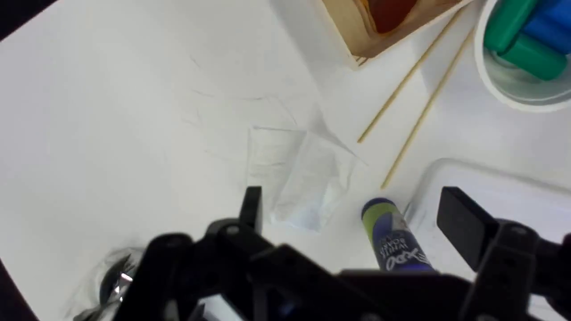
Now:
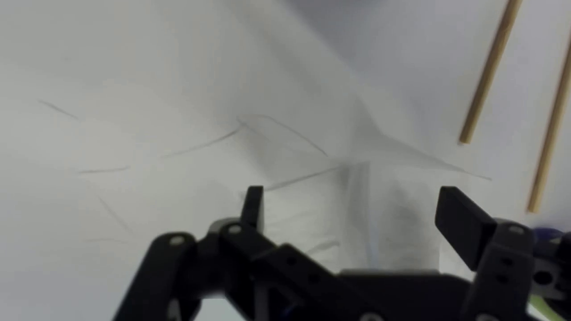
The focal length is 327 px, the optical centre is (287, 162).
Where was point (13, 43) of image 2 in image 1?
[189, 31]
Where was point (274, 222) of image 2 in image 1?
[262, 144]
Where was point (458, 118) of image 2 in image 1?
[360, 130]
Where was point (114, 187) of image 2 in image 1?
[202, 102]
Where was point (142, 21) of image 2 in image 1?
[241, 41]
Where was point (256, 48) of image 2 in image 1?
[282, 67]
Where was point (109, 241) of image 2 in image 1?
[189, 124]
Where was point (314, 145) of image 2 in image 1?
[292, 117]
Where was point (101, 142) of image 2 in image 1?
[205, 81]
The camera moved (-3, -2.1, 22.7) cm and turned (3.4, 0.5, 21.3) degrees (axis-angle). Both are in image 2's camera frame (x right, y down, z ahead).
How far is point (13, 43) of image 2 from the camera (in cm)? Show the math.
In image 1: (189, 31)
Lens distortion: small
With the camera's turn undone = (189, 31) rotated by (-3.4, -0.5, -21.3) degrees = (151, 96)
Disparity in x = 151 - 13 = 138 px
Pixels from centre = 151 - 287 = -136 px
Depth = (focal length * move right - pixels from centre * move ahead) / disparity = (327 * (-3) - (-136) * 22.7) / 138 = (-981 - (-3087.2)) / 138 = 2106.2 / 138 = 15.3 cm
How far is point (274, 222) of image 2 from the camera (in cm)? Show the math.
In image 1: (262, 144)
Lens distortion: small
With the camera's turn undone = (262, 144) rotated by (-3.4, -0.5, -21.3) degrees = (258, 174)
Disparity in y = 174 - 222 = -48 px
Pixels from centre = 174 - 162 = 12 px
Depth = (focal length * move down - pixels from centre * move ahead) / disparity = (327 * (-2.1) - 12 * 22.7) / (-48) = (-686.7 - 272.4) / (-48) = -959.1 / (-48) = 20.0 cm
